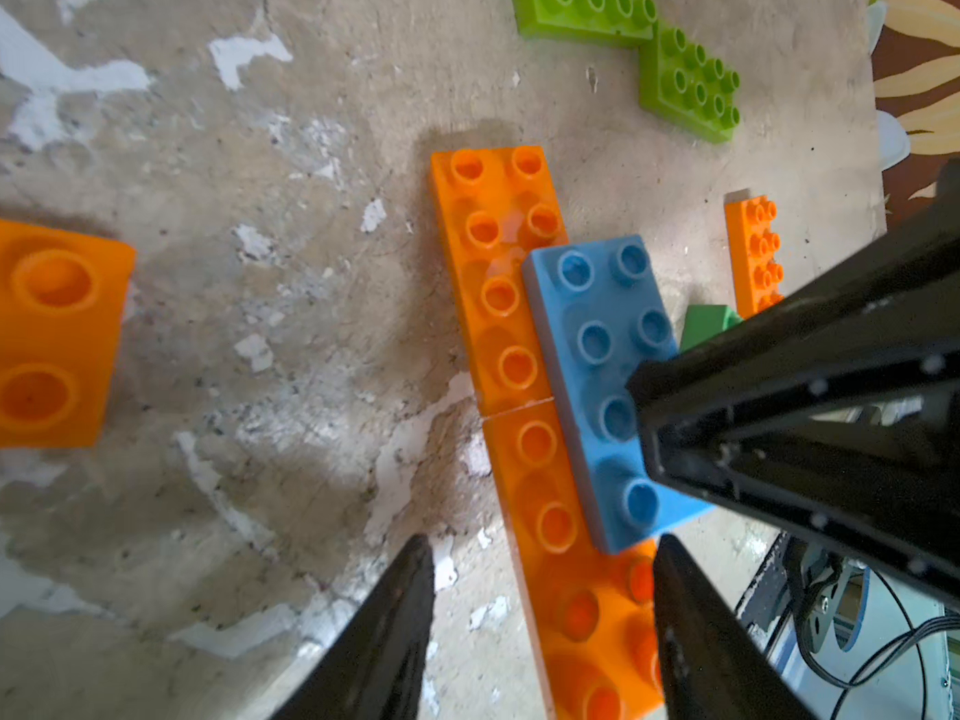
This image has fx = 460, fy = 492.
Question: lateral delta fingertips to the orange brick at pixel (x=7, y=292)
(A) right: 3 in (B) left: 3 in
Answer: (B)

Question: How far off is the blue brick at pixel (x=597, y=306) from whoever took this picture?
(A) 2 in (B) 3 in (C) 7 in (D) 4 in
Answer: (D)

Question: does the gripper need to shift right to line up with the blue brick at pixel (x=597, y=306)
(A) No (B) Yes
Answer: (B)

